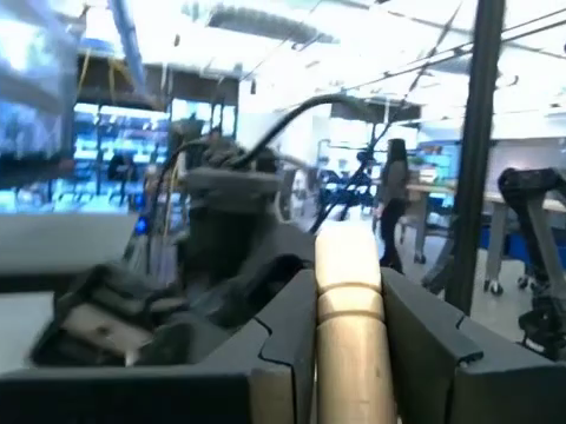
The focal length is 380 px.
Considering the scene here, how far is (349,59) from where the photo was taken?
4.843 m

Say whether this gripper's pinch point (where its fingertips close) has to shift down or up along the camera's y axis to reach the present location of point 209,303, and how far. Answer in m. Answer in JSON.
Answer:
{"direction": "down", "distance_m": 0.030}

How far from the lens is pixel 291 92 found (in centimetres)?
498.5

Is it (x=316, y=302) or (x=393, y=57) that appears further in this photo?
(x=393, y=57)

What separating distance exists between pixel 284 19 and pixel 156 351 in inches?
188.80

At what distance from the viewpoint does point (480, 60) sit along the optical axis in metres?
0.524

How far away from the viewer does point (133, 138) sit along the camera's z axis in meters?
4.958

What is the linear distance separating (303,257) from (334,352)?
0.118 metres

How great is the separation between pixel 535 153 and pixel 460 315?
4.824 metres

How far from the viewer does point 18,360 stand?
83.72 inches

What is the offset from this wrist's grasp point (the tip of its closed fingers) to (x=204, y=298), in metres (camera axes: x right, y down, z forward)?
(-0.062, 0.030, 0.116)

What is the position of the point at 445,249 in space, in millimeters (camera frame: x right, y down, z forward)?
(233, 53, 533)

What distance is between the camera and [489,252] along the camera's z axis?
9.445ft

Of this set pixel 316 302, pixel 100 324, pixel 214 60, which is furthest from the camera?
pixel 214 60

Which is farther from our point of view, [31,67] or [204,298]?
[31,67]

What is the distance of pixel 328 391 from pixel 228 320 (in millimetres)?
127

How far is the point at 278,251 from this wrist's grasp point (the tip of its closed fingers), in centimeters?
9.5

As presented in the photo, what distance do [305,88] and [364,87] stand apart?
76.0 centimetres

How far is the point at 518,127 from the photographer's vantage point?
423.8 cm

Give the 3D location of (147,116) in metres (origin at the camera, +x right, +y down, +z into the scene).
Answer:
(-1.717, -1.226, 4.987)

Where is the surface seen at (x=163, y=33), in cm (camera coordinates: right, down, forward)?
(-136.3, -204.1, 445.0)

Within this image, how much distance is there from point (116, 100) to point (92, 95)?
27.6cm

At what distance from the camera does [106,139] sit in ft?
16.091

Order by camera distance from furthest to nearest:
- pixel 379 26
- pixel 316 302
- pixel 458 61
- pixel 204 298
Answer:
pixel 379 26, pixel 458 61, pixel 204 298, pixel 316 302

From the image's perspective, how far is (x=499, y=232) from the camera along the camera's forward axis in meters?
2.849

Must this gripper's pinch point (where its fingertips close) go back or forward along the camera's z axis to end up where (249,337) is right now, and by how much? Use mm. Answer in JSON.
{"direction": "back", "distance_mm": 41}

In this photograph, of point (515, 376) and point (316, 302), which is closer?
point (515, 376)
